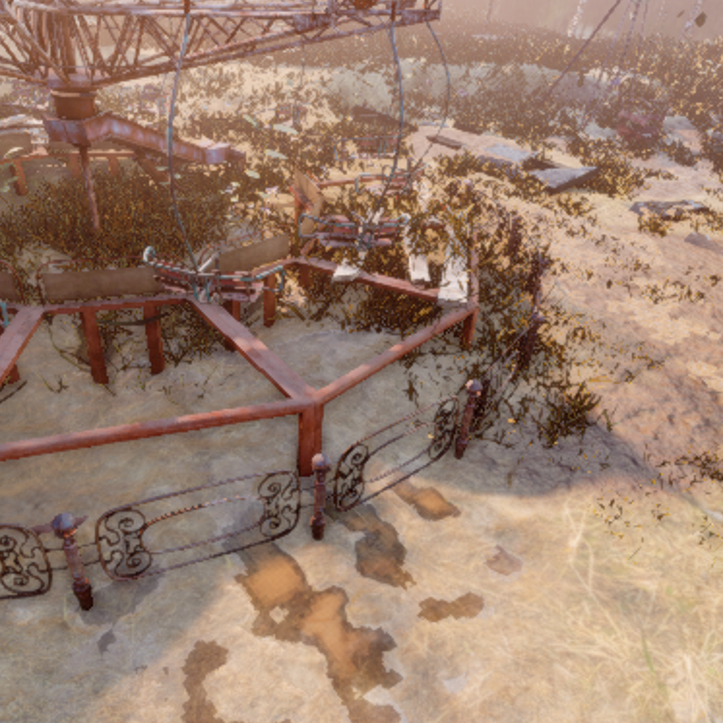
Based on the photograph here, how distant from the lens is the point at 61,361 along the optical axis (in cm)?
847

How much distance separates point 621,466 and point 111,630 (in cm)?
517

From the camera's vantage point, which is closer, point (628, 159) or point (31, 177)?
point (31, 177)

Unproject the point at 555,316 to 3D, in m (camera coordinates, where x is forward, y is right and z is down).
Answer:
(9.53, 2.96, -0.64)

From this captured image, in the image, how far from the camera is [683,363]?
8.61 meters

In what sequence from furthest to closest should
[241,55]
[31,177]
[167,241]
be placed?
1. [31,177]
2. [167,241]
3. [241,55]

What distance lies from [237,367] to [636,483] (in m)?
5.02

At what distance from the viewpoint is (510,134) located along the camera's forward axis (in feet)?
71.8

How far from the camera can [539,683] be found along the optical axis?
443 cm

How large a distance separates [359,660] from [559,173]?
1535cm

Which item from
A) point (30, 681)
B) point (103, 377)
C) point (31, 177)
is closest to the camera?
point (30, 681)

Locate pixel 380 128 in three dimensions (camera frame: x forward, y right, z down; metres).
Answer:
(21.12, 0.64, -7.55)

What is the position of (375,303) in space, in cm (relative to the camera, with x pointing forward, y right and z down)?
(935, 20, -83)

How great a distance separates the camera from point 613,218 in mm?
15219

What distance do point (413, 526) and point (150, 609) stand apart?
2.47 metres

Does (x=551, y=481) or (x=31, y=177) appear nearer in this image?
(x=551, y=481)

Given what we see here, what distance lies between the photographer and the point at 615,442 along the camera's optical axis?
22.6ft

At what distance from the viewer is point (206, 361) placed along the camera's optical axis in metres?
8.33

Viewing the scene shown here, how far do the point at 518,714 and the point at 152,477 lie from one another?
13.2 feet

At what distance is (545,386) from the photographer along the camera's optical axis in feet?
25.6

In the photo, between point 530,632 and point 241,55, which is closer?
point 530,632

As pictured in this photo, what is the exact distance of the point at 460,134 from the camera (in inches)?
861

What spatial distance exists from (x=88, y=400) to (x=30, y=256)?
339 centimetres
